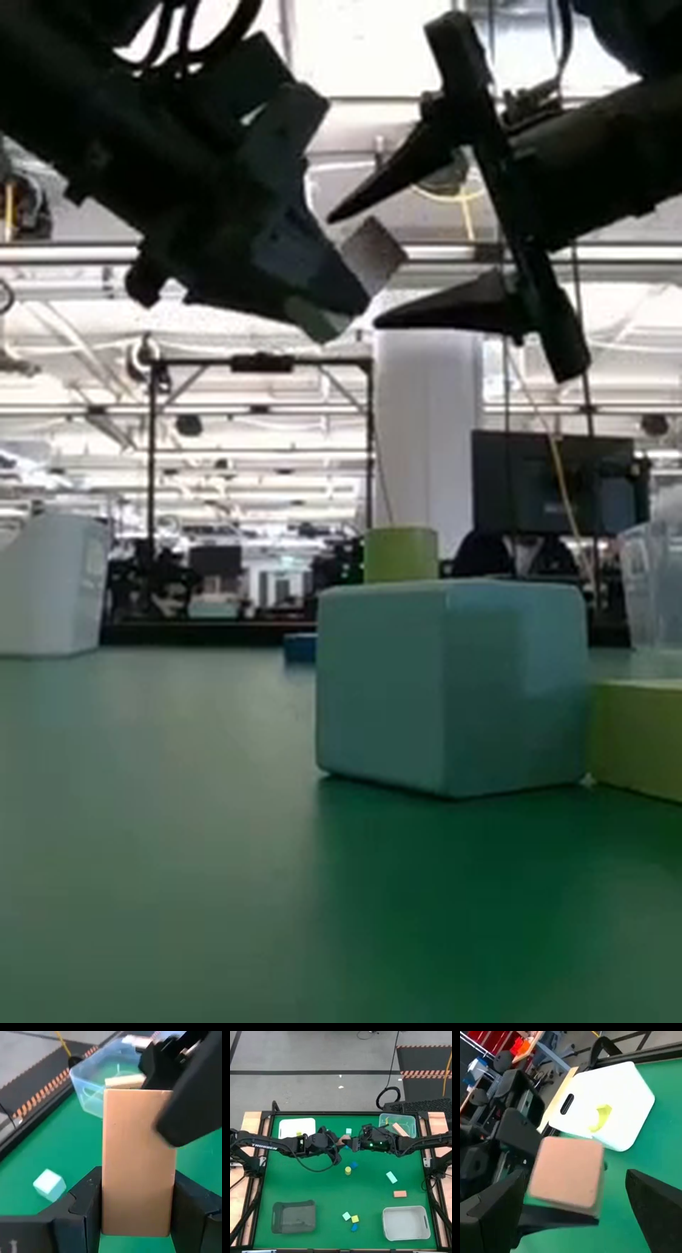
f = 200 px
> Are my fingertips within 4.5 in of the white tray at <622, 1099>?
No
